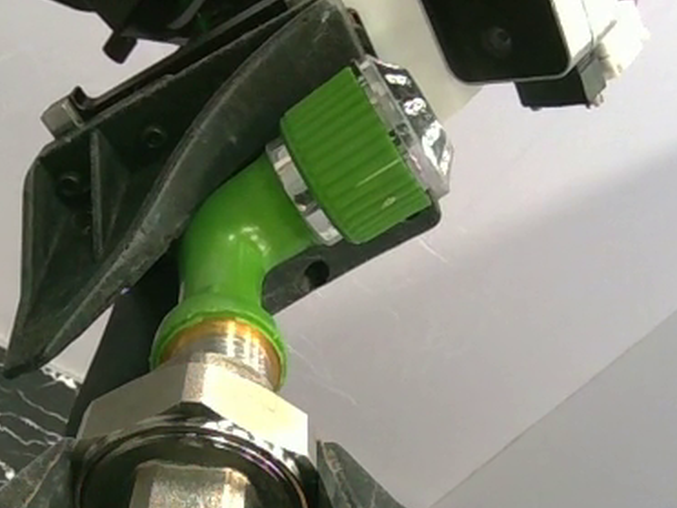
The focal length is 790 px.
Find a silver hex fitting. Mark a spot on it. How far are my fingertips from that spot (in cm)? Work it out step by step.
Where the fingertips would meet: pixel (196, 458), depth ≈ 14.9 cm
Silver hex fitting: pixel (195, 476), depth ≈ 11.9 cm
Ahead = object depth - fingertip depth = 11.9 - 14.9 = -3.0 cm
Right of the fingertips ≈ 0.1 cm
Down from the fingertips ≈ -0.1 cm
Straight-line distance = sqrt(ahead^2 + right^2 + down^2) = sqrt((-3.0)^2 + 0.1^2 + (-0.1)^2) = 3.0 cm
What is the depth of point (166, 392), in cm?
12.6
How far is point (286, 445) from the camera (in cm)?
12.5
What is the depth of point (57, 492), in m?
0.120
